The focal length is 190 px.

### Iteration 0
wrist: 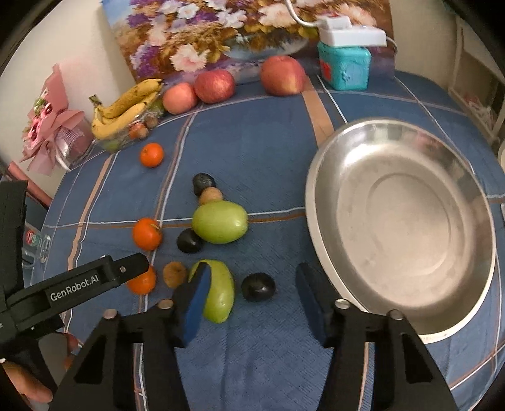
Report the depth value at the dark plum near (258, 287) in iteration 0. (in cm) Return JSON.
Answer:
{"value_cm": 13.7}

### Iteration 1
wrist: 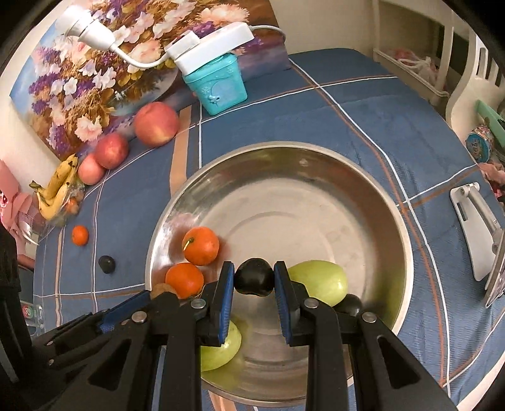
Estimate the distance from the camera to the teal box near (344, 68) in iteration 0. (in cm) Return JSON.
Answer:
{"value_cm": 21.3}
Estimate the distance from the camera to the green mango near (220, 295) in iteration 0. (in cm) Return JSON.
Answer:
{"value_cm": 13.4}
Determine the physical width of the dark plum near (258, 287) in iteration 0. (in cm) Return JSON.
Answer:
{"value_cm": 2.6}
